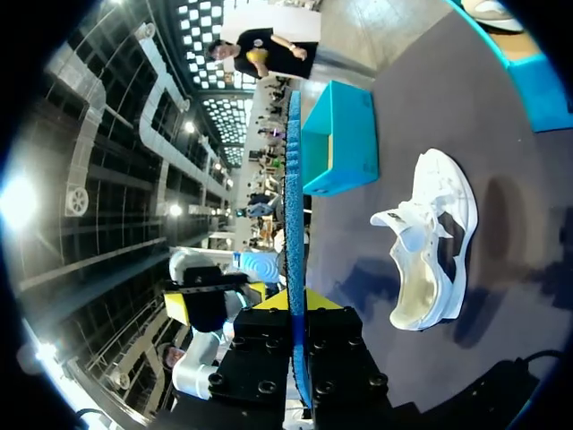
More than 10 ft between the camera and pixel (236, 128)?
yes

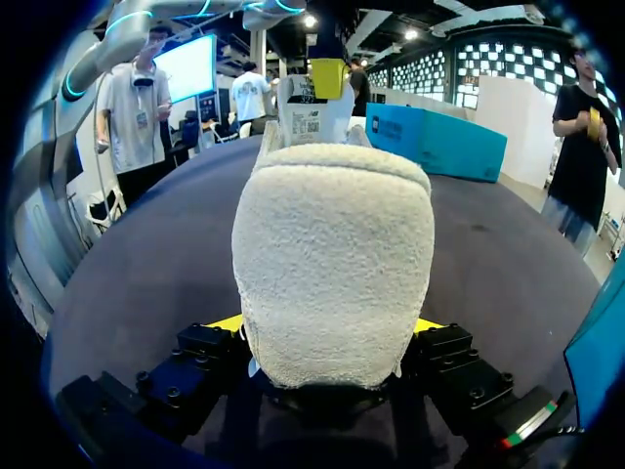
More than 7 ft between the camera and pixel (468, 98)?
yes

